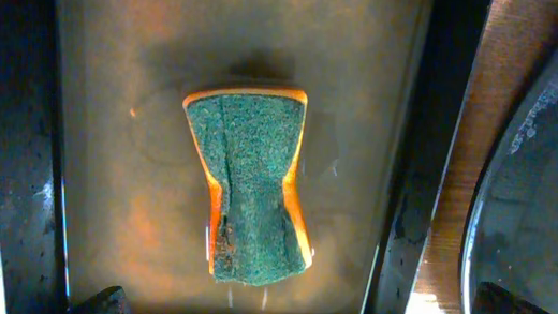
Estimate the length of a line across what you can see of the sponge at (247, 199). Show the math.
Real size ≈ 9.5 cm
Opposite edges: (245, 88), (249, 285)
Size in pixels = √((249 − 245)² + (285 − 88)²) = 197 px
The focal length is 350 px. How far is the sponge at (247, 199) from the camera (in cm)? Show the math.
Depth = focal length × real size ÷ size in pixels = 350 × 9.5 ÷ 197 = 16.9 cm
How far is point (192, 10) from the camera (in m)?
0.165
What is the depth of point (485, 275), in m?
0.216
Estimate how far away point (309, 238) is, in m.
0.204
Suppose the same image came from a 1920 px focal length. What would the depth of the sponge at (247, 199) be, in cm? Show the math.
Depth = focal length × real size ÷ size in pixels = 1920 × 9.5 ÷ 197 = 92.6 cm
